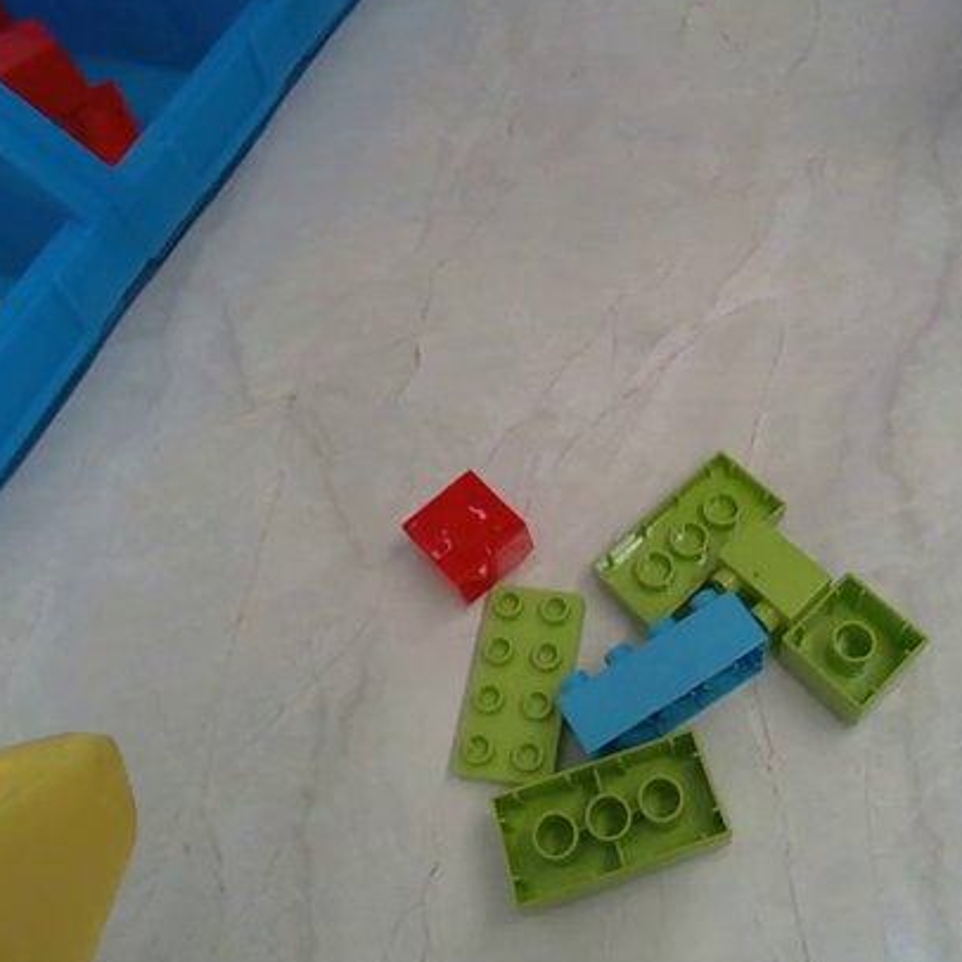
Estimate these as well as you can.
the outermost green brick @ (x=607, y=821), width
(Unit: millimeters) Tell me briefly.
The estimated width of the outermost green brick @ (x=607, y=821) is 33 mm.
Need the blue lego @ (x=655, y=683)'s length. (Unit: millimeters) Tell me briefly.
Tip to tip, the blue lego @ (x=655, y=683) measures about 62 mm.
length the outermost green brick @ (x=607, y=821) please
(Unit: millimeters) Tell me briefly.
The overall length of the outermost green brick @ (x=607, y=821) works out to 64 mm.
